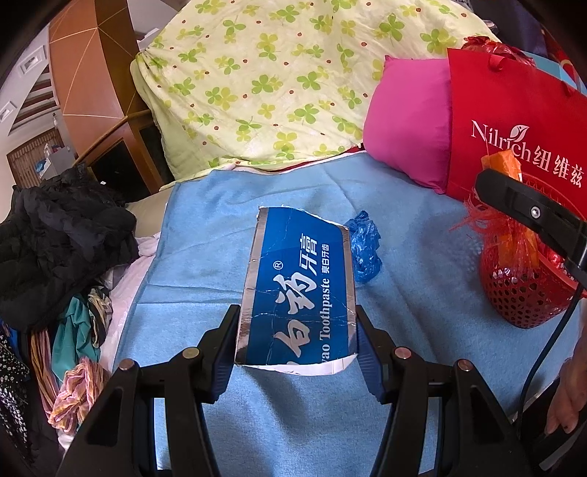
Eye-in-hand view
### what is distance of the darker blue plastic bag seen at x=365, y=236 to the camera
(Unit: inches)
about 10.9 inches

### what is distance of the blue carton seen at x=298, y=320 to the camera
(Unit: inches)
about 3.8 inches

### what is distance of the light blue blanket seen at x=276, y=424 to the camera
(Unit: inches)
about 7.7 inches

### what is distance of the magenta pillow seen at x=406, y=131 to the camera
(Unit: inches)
about 16.3 inches

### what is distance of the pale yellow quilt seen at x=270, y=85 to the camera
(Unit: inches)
about 29.5 inches

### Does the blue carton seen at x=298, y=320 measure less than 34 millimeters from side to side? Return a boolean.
false

